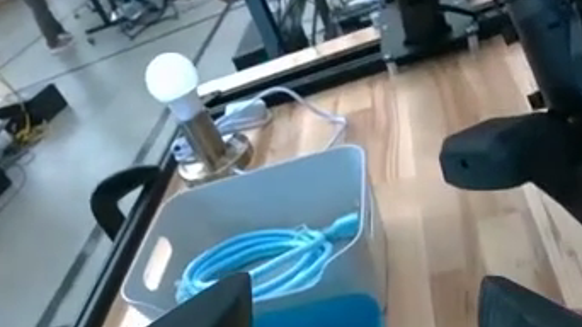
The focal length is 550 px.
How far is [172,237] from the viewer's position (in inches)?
20.57

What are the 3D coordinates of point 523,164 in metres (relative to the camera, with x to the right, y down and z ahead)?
(0.119, 0.000, 0.277)

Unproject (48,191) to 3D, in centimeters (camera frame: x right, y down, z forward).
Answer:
(-157.6, 19.0, 367.1)

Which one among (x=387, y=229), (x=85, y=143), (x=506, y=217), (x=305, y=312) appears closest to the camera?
(x=305, y=312)

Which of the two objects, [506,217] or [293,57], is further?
[293,57]

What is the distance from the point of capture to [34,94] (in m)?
5.004

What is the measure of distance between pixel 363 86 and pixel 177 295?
429 mm

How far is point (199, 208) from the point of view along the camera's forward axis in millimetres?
535

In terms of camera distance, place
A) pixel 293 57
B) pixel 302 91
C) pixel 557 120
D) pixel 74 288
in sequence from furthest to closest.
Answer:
pixel 74 288 → pixel 293 57 → pixel 302 91 → pixel 557 120

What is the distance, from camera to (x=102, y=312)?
0.566m

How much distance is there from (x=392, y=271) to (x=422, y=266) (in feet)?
0.087

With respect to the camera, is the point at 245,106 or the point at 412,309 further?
the point at 245,106

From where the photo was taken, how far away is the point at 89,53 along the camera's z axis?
19.506 ft

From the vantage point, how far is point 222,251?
1.685 feet

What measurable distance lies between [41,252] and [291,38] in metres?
1.821

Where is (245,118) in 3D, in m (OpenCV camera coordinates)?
(-0.062, -0.062, 0.789)

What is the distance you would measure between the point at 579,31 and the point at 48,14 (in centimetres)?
665.0

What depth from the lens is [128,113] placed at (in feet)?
14.242

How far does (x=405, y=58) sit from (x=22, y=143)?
4556 mm

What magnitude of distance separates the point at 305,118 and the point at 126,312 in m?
0.355

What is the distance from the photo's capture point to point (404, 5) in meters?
0.748

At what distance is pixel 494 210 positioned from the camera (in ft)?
1.537

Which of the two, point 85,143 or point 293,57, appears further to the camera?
point 85,143
